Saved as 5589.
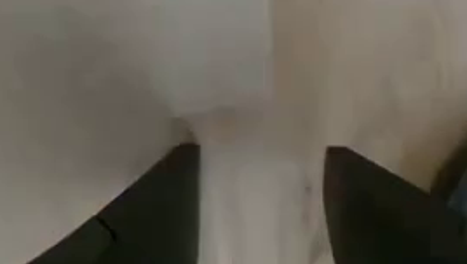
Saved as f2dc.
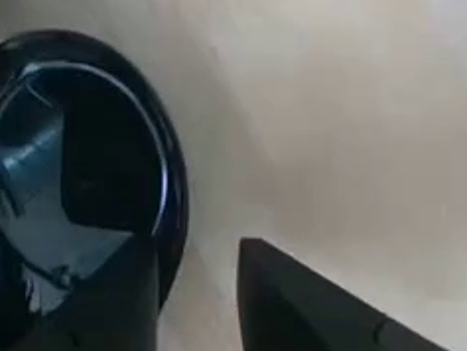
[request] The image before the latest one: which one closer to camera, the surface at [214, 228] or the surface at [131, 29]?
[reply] The surface at [131, 29], by the look of it.
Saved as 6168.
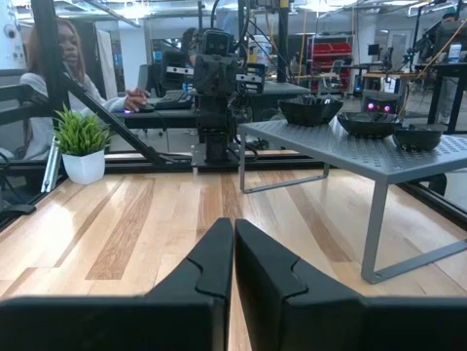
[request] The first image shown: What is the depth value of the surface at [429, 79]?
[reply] Roughly 112 millimetres from the viewpoint.
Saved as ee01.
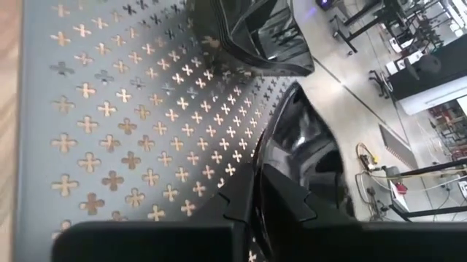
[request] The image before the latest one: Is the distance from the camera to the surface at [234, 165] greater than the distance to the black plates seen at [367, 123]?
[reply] Yep
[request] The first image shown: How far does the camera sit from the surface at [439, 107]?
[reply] The camera is 116 millimetres from the surface at [439, 107].
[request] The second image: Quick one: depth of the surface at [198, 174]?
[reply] 116 millimetres from the camera.
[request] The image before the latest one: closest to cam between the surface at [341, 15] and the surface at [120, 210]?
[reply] The nearer one is the surface at [120, 210].
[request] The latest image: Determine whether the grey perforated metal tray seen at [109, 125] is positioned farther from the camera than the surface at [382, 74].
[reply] Nope
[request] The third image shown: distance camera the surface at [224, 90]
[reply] That's 555 millimetres.
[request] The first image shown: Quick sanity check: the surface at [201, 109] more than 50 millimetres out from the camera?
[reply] Yep
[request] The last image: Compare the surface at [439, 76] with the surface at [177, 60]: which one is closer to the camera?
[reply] It looks like the surface at [177, 60] is nearer.
